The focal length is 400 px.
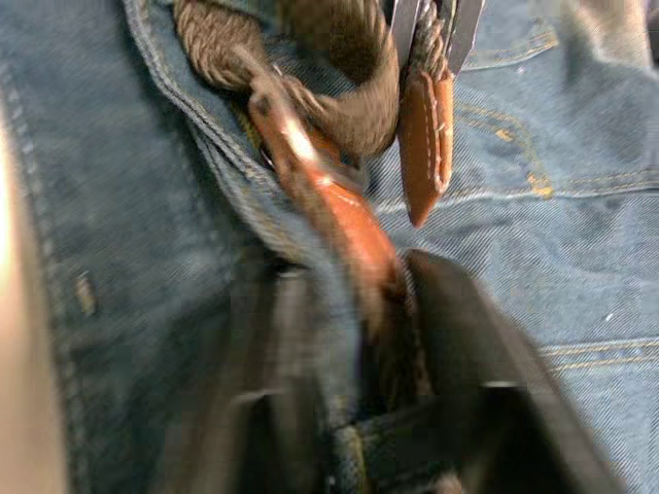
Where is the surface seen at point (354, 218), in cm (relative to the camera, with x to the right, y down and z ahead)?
(0.6, -0.6, 9.5)

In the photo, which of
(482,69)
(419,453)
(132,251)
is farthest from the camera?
(482,69)

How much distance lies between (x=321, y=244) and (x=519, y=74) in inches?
6.79

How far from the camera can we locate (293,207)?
95 mm

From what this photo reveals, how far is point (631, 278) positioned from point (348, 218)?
0.460 ft

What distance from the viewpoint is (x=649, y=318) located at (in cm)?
15.6

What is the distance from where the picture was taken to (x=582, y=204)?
179 millimetres

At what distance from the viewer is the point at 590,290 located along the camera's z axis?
15.2cm

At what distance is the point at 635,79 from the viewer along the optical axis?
20.3 centimetres

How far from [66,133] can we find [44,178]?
0.015 meters

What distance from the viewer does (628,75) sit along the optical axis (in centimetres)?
20.5

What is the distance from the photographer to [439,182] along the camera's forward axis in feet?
0.325

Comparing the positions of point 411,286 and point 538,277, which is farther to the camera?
point 538,277

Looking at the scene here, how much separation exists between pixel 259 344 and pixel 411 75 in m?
0.073

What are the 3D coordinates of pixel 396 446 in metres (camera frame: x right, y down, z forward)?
(0.013, 0.038, 0.075)

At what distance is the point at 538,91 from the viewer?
0.204m

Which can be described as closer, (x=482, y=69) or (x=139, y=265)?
(x=139, y=265)

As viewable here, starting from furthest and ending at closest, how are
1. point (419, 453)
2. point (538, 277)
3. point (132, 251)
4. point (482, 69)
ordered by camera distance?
point (482, 69) → point (538, 277) → point (132, 251) → point (419, 453)

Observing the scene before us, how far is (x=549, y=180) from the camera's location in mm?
178

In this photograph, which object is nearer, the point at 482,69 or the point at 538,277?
the point at 538,277

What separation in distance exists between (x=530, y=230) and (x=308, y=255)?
0.339 feet

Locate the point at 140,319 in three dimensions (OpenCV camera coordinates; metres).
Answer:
(-0.044, 0.018, 0.093)
